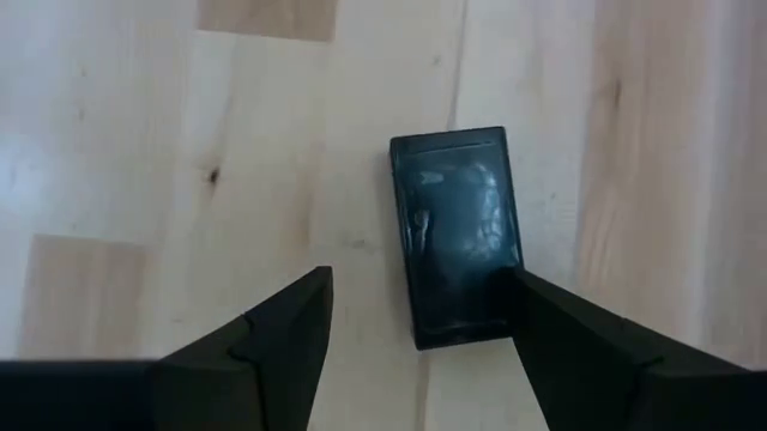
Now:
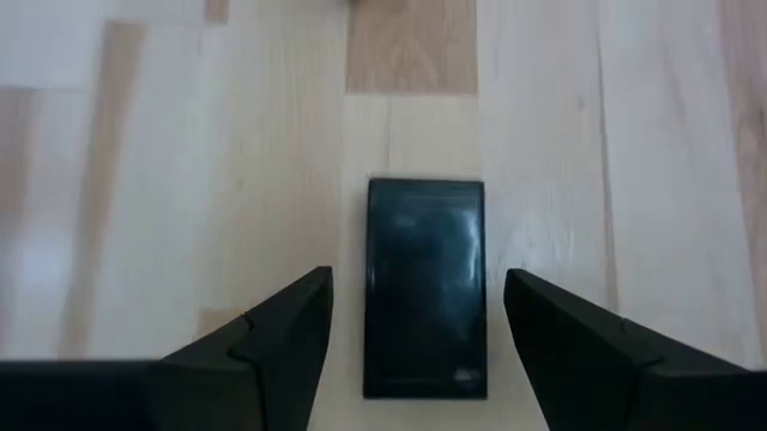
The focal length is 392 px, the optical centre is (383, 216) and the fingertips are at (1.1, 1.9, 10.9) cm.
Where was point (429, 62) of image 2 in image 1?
[287, 3]
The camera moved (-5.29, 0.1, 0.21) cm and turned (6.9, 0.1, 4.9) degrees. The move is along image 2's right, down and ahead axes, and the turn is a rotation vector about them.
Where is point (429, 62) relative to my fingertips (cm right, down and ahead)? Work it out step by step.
Same point in image 1: (287, 3)
Lens distortion: small
Corrected for the turn = (287, 3) rotated by (-6.9, -0.1, -4.9) degrees = (277, 69)
Disparity in x = 277 - 429 = -152 px
Pixels from centre = 277 - 383 = -106 px
Depth = (focal length * move right - pixels from centre * move ahead) / disparity = (392 * (-5.29) - (-106) * 0.21) / (-152) = (-2073.68 - (-22.26)) / (-152) = -2051.42 / (-152) = 13.5 cm
Right of the camera = (x - centre x) * depth / focal length = (429 - 383) * 13.5 / 392 = 1.6 cm
Down from the camera = (y - centre y) * depth / focal length = (62 - 216) * 13.5 / 392 = -5.3 cm
Offset = (right, down, depth) - fingertips = (1.6, -5.3, 13.5) - (1.1, 1.9, 10.9) = (0.5, -7.2, 2.6) cm
Between the fingers? no
